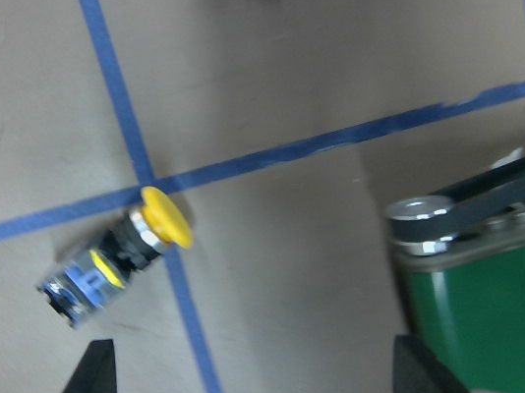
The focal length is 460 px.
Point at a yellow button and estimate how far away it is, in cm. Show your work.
Location: (163, 216)
Edge pixels: (141, 190), (187, 248)
Size in pixels = √((187 − 141)² + (248 − 190)²) = 74 px
Actual size ≈ 3.8 cm
Depth = focal length × actual size / size in pixels = 460 × 3.8 / 74 = 23.6 cm
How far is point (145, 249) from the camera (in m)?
0.231
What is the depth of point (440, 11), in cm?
25.2
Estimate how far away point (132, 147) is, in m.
0.254
